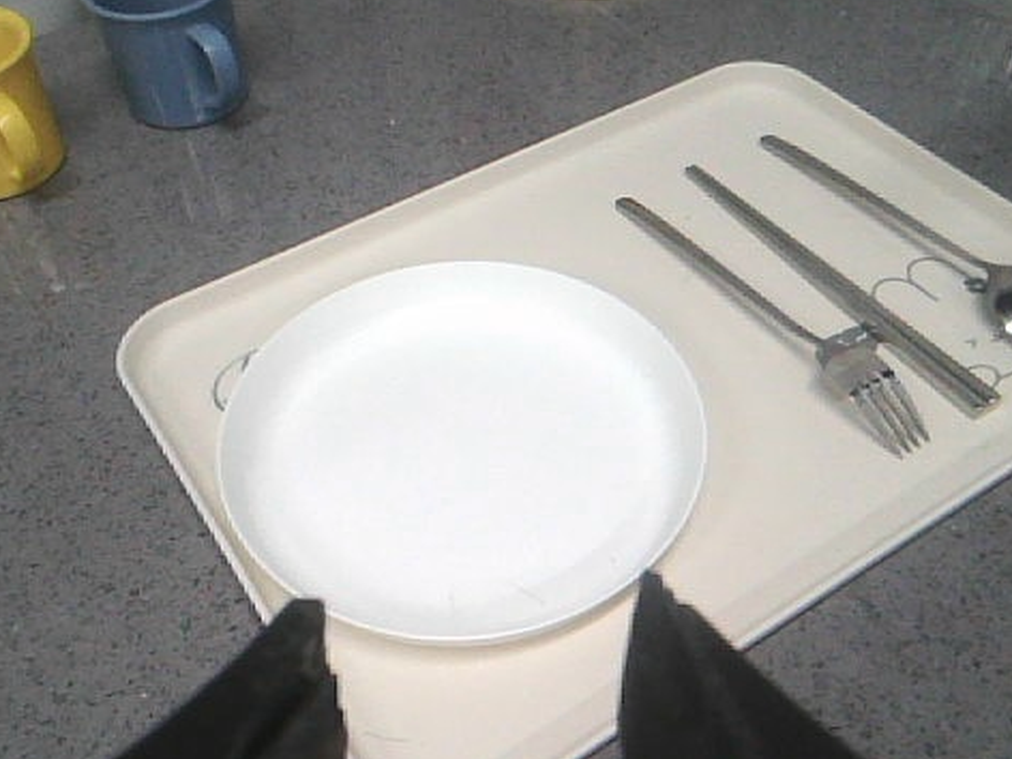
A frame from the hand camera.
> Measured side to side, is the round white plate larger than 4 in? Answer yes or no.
yes
